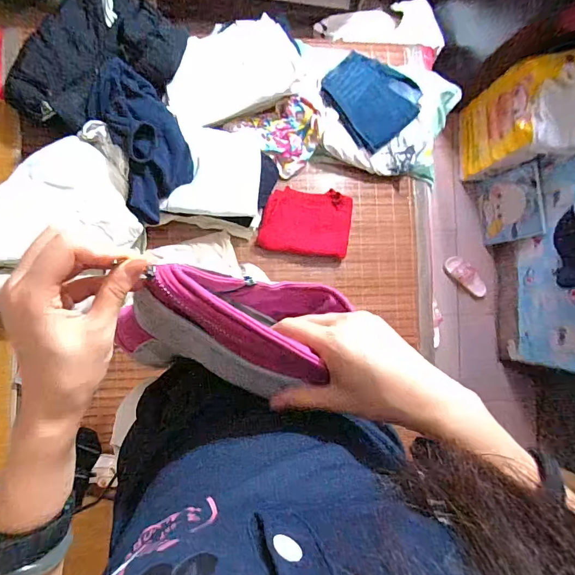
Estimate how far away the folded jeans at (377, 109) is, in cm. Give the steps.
Opposite edges: (339, 62), (400, 133)
Actual size ≈ 30.0 cm
Size in pixels = sqrt((400 - 339)^2 + (133 - 62)^2) = 94 px
Focal length ≈ 400 px
Depth = focal length * actual size / size in pixels = 400 * 30.0 / 94 = 127.7 cm
